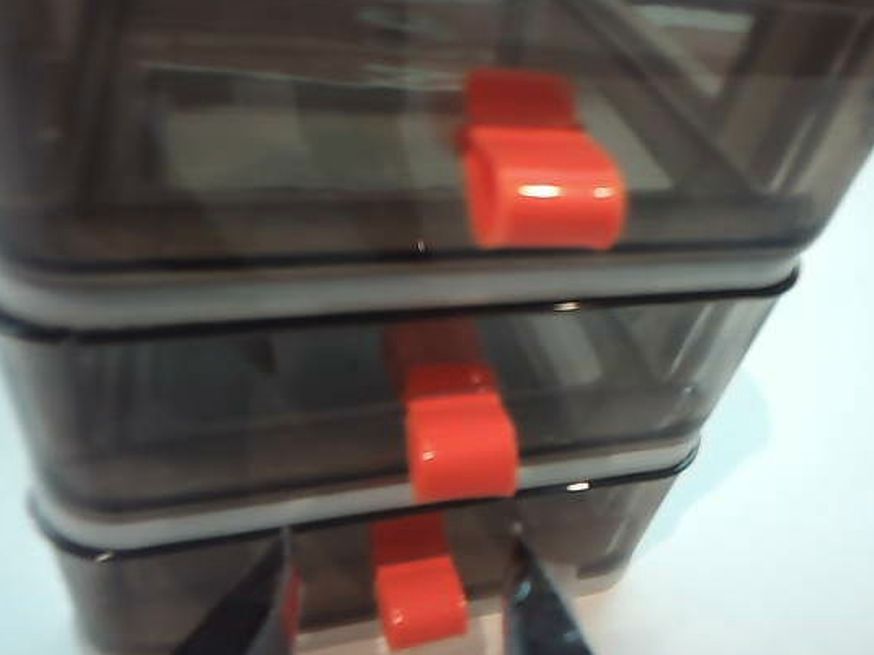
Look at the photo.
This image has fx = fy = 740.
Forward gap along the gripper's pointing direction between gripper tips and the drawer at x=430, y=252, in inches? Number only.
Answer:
1.2
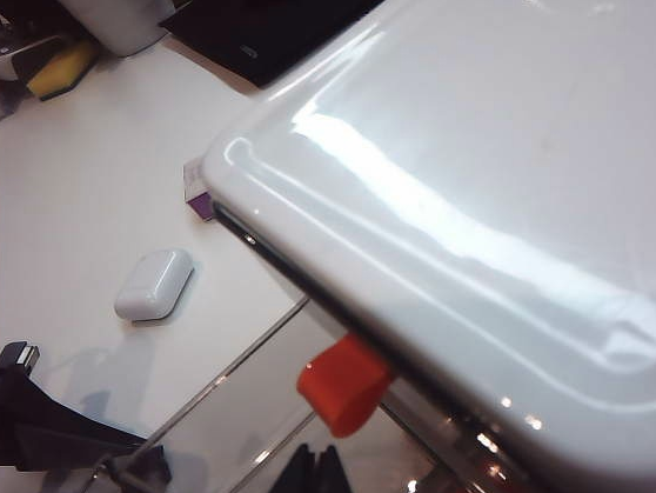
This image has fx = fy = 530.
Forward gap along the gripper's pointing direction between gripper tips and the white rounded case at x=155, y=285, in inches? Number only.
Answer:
9.1
